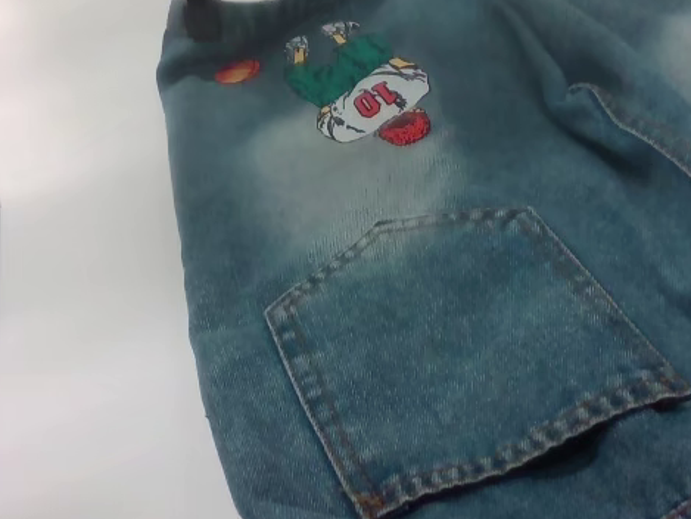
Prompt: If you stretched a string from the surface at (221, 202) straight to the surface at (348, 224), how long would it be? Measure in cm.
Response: 7.0 cm

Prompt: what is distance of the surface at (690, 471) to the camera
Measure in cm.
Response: 27.4 cm

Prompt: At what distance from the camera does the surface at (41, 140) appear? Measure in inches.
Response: 20.9 in

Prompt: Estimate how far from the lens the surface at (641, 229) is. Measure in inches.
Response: 14.1 in

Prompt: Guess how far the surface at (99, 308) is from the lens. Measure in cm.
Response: 40.2 cm

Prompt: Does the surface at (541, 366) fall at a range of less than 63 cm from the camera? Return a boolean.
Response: True

